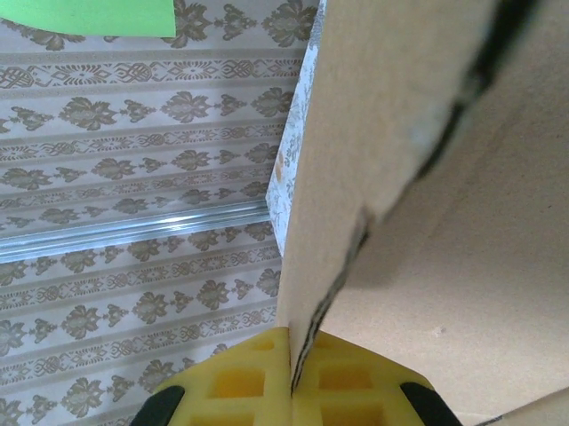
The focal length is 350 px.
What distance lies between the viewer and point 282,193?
2.191ft

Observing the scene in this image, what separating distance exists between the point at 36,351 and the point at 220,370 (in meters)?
0.802

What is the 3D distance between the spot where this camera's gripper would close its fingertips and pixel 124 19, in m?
0.156

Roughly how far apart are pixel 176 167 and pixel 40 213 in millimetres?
288

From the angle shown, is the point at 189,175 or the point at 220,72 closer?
the point at 220,72

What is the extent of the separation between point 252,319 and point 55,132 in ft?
1.693

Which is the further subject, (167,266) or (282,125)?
(167,266)

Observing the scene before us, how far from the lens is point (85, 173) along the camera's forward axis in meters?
0.598

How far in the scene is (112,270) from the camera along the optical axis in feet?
2.494

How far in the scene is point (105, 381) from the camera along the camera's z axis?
0.670 m

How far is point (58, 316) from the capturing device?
70.2cm

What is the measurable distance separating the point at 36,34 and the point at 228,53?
0.208 m

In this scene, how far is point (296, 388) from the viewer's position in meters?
0.063

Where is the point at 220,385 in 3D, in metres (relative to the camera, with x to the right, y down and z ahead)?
(-0.013, 0.035, 0.069)

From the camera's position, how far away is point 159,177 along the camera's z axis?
666 mm

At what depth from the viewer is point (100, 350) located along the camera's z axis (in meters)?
0.690

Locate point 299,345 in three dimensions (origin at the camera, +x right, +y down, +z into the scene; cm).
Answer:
(0.3, 2.9, 7.6)

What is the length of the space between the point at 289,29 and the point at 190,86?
0.511 ft

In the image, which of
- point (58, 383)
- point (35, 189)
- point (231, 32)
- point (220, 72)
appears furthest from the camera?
point (58, 383)

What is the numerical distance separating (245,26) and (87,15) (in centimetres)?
30.8

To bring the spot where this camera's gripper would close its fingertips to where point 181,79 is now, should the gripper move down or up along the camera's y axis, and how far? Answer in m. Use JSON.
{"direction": "up", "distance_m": 0.217}

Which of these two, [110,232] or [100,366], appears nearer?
[100,366]

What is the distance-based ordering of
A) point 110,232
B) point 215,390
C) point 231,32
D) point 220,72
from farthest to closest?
point 110,232, point 220,72, point 231,32, point 215,390

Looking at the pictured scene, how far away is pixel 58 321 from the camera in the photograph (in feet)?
2.291

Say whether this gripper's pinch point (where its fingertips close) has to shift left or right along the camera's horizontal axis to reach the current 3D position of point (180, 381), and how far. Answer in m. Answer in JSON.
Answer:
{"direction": "left", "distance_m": 0.021}

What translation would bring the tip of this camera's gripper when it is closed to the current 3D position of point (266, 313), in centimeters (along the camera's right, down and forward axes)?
(-4.8, 19.2, 68.7)

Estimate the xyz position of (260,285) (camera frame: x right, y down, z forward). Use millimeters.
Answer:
(-61, 169, 806)
